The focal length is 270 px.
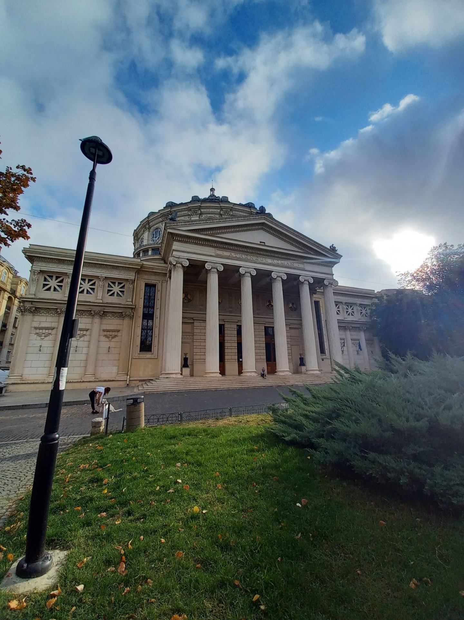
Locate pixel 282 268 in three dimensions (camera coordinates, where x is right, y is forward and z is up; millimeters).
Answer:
(4898, 26031, 3965)

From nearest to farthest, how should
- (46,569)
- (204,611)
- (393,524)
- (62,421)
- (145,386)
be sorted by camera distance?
(204,611), (46,569), (393,524), (62,421), (145,386)

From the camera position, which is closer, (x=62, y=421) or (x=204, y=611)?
(x=204, y=611)

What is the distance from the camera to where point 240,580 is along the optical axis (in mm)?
2621

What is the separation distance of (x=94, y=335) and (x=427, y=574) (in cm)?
2488

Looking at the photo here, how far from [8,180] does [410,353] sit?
11.1 metres

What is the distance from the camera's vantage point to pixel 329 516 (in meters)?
3.51

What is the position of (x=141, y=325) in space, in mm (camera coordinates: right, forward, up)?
(-8316, 24906, -1443)

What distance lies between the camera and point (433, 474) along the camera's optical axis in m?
3.56

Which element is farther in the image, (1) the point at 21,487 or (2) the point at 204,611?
(1) the point at 21,487

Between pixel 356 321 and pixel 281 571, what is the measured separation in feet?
122

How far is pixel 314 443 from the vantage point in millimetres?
5492

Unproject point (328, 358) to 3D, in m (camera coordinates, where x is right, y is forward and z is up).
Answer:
(10.46, 29.25, -5.26)

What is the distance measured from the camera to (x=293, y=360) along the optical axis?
30250 mm

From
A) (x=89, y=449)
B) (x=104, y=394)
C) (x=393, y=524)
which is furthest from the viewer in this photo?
(x=104, y=394)

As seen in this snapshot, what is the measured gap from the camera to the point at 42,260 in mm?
23297

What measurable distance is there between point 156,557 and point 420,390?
457 cm

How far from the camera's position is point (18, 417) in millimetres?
11414

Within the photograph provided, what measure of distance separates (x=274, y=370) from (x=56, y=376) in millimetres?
27195

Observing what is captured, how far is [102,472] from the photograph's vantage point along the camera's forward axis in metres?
5.08

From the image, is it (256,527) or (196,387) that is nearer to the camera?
(256,527)

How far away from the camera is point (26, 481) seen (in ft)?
17.0

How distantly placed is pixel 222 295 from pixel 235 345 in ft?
17.7
